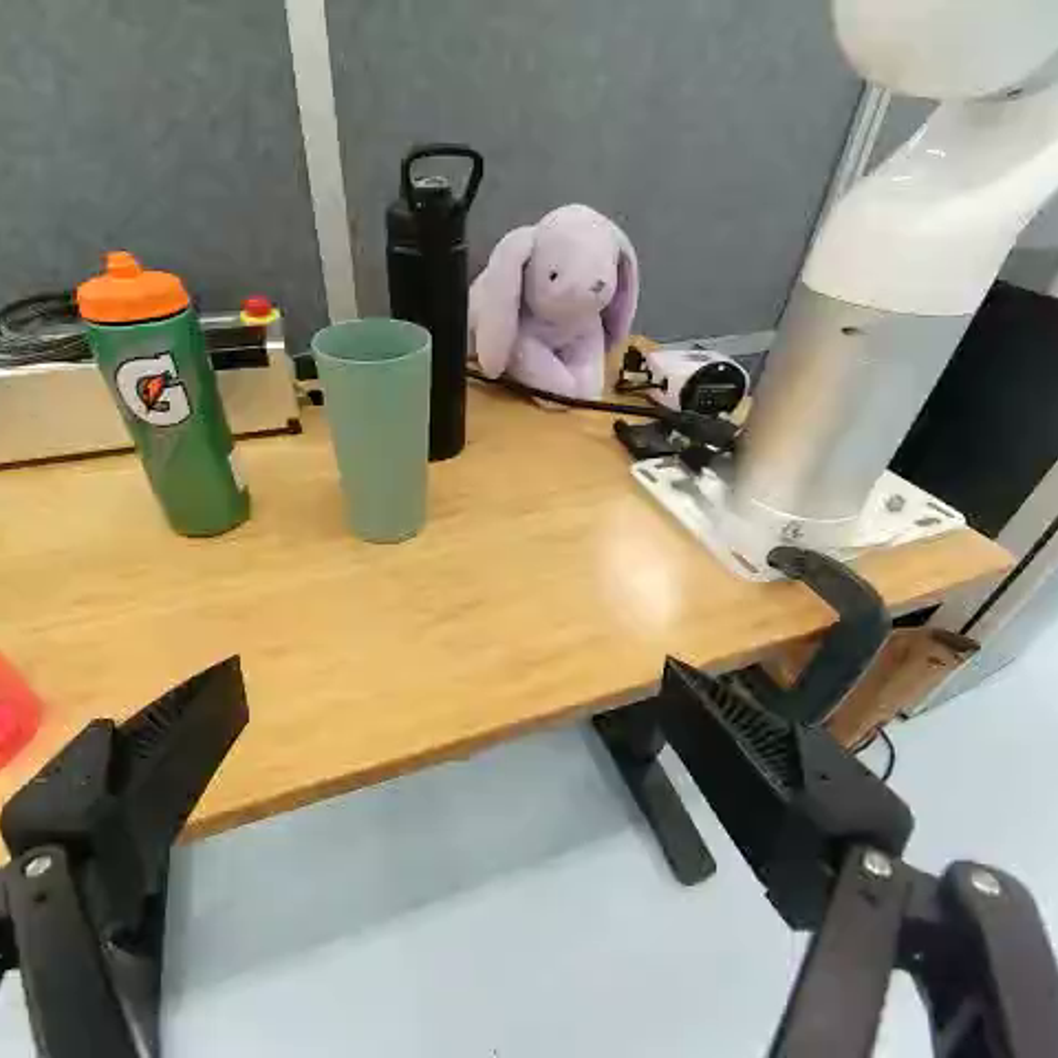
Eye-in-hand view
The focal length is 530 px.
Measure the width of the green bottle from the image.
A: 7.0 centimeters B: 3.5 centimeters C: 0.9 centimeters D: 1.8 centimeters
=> A
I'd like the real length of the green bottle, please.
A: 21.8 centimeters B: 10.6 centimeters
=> A
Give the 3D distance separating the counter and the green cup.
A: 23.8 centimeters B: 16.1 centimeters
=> B
